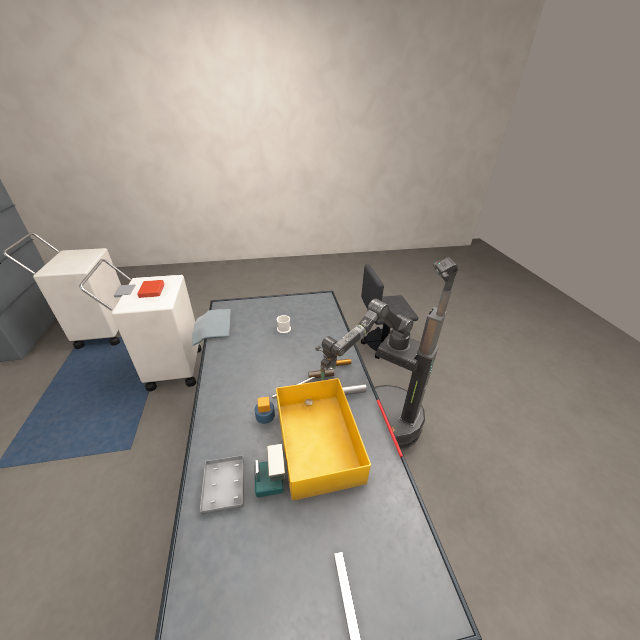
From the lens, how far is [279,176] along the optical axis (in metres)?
5.009

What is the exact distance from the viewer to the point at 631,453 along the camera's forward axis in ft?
8.977

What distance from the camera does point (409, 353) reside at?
230.9cm

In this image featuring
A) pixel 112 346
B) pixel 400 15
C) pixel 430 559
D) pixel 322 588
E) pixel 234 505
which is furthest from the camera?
pixel 400 15

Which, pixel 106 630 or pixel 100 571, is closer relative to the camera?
pixel 106 630

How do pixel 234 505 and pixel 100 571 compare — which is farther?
pixel 100 571

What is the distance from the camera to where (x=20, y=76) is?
3.846m

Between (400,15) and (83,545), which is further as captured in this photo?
(400,15)

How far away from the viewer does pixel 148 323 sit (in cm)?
275.8

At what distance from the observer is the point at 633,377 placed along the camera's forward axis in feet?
11.393

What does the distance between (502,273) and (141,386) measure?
5512mm

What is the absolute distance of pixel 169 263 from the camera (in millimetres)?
5481

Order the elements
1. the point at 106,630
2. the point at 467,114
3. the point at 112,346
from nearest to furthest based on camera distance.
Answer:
the point at 106,630, the point at 112,346, the point at 467,114

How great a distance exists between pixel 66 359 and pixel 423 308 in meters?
4.375

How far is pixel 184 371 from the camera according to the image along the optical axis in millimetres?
3131

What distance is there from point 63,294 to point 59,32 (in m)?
3.084

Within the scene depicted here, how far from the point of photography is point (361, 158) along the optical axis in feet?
16.656

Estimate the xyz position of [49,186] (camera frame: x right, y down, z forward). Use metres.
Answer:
(-3.800, -1.876, 4.534)

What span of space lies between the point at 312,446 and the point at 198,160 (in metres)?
4.501

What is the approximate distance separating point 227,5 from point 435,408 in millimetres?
5126

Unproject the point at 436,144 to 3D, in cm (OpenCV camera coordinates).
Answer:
(186.3, -280.7, 516.2)

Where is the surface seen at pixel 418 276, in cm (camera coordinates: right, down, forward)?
(161.1, -71.1, 527.7)

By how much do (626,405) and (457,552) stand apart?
7.986ft
